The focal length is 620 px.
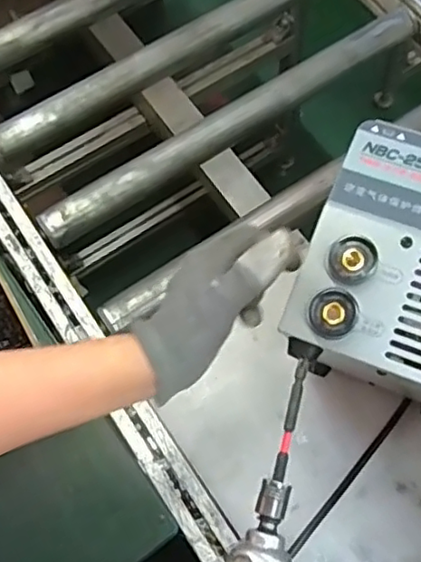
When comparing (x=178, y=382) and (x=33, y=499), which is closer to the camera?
(x=178, y=382)

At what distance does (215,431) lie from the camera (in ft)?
2.096

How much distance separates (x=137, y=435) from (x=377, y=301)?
0.347m

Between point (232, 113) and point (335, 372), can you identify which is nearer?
point (335, 372)

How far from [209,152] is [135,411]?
354 millimetres

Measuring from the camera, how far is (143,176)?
794 millimetres

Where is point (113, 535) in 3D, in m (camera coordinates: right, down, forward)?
(-0.094, 0.248, 0.603)

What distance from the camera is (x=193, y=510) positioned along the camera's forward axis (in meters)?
0.618

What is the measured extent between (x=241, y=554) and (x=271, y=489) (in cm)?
4.0

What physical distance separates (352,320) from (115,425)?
0.339 meters

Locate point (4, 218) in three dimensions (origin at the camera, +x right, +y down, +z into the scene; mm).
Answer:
(-249, -76, 765)

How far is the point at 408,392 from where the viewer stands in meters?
0.629

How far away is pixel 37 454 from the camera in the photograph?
632 millimetres

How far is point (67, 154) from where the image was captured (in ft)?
3.691

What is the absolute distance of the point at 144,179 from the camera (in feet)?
2.613

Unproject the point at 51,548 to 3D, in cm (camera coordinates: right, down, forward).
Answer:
(-15.3, 25.9, 60.1)

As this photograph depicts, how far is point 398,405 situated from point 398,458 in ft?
0.173

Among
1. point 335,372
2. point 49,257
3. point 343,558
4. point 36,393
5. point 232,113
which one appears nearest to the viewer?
point 36,393

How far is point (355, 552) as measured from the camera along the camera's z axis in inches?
23.29

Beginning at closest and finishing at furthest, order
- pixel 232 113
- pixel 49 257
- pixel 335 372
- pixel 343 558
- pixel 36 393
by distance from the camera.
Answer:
pixel 36 393 → pixel 343 558 → pixel 335 372 → pixel 49 257 → pixel 232 113

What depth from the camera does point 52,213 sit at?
0.767 meters
